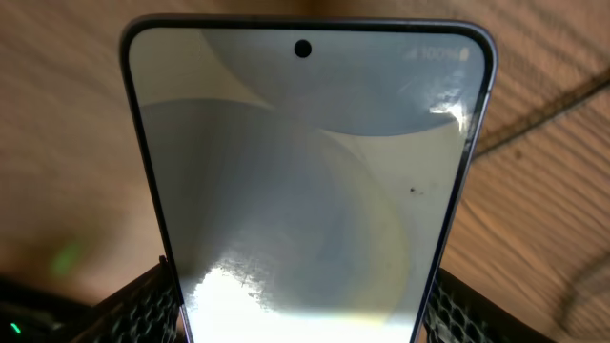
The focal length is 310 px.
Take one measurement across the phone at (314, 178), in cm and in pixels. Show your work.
Physical size ≈ 7.4 cm
Opposite edges: (148, 178), (463, 178)
Size in the image = 463 - 148 = 315 px
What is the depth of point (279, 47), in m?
0.060
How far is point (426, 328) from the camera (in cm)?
9.1
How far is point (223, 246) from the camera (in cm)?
8.2
